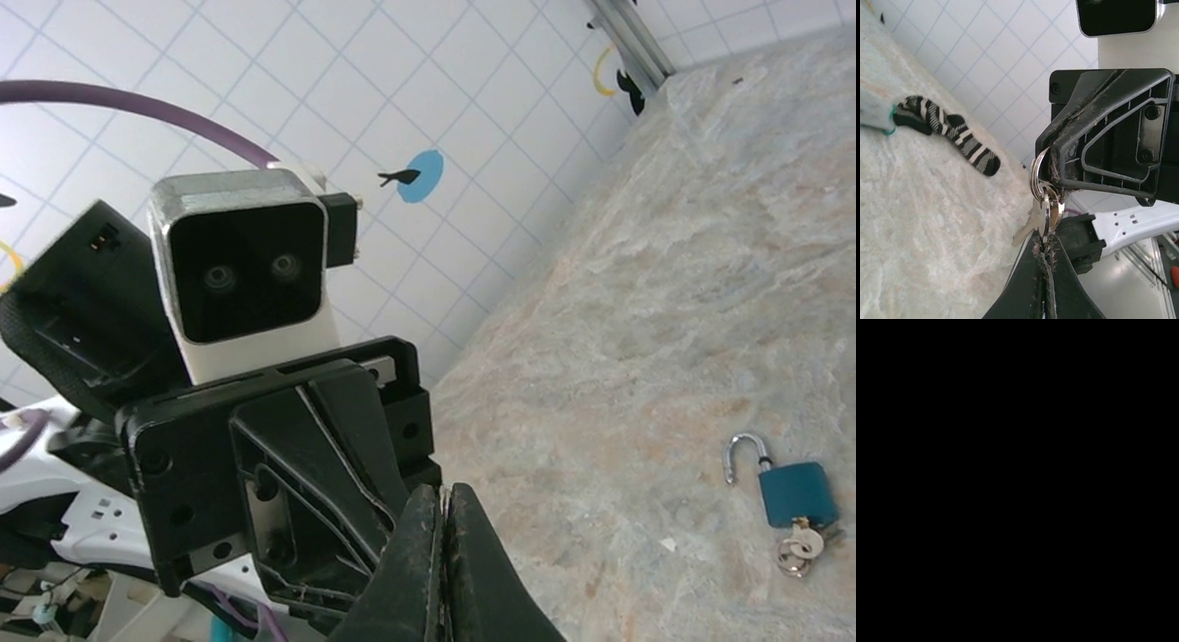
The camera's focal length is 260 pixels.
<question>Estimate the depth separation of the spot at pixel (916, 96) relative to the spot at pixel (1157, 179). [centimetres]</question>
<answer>39.1 cm</answer>
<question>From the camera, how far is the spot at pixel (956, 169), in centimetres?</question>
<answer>51.7 cm</answer>
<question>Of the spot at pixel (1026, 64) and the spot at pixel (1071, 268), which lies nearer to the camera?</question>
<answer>the spot at pixel (1071, 268)</answer>
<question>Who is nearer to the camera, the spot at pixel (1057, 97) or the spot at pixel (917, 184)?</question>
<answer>the spot at pixel (1057, 97)</answer>
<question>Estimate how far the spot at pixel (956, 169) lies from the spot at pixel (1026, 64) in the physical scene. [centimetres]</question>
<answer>32.7 cm</answer>
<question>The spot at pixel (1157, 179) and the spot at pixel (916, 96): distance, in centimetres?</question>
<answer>49.4 cm</answer>
